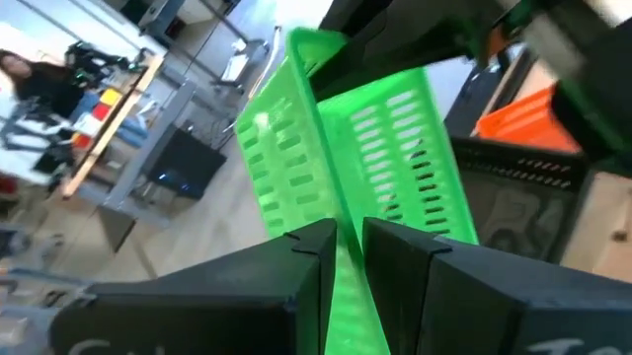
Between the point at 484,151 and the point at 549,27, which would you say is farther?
the point at 484,151

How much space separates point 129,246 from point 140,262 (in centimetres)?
35.9

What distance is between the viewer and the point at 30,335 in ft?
7.339

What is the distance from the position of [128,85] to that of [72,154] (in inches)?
27.82

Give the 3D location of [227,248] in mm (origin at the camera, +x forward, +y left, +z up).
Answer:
(2151, 611, -460)

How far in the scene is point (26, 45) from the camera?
2713 mm

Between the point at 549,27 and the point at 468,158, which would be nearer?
the point at 549,27

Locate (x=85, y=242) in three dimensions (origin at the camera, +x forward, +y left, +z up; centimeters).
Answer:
(362.3, 266.9, -70.2)

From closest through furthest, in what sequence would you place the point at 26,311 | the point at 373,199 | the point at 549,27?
the point at 549,27 → the point at 373,199 → the point at 26,311

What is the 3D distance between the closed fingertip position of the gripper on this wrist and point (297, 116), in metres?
0.050

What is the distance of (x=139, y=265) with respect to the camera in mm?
2714

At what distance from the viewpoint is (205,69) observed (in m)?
3.357

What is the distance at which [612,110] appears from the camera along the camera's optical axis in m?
0.115

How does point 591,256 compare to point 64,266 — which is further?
point 64,266

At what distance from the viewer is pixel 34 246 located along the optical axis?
3.818 meters

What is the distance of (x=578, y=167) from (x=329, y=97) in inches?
10.22

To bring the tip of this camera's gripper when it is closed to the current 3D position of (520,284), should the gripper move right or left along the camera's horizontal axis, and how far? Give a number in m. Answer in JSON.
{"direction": "right", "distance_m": 0.021}

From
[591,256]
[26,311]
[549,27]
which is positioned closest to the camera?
[549,27]

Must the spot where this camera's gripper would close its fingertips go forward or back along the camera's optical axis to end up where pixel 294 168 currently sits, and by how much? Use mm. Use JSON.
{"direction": "forward", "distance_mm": 24}

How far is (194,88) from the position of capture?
8.918ft

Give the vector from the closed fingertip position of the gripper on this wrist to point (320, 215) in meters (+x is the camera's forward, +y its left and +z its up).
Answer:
(0.017, 0.009, 0.005)

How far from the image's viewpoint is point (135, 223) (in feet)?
10.285

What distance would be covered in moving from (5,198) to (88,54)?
2.709 metres

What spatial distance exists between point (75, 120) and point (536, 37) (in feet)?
10.758

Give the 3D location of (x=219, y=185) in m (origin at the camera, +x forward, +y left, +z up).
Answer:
(2.554, 0.788, -0.040)

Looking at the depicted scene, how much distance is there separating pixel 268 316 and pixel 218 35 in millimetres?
4415

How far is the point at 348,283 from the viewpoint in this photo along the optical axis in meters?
0.122
